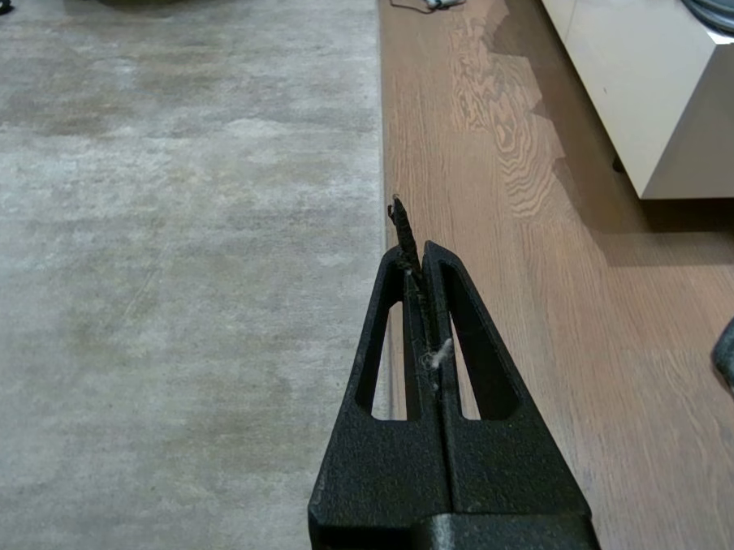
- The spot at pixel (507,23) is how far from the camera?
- Close to 165.6 centimeters.
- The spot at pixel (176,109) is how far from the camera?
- Close to 136.9 centimeters.
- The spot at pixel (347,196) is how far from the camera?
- Close to 114.3 centimeters.
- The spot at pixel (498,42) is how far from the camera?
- Close to 158.1 centimeters.
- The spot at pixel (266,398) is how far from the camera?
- Close to 83.7 centimeters.
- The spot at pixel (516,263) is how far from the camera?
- Close to 101.6 centimeters.
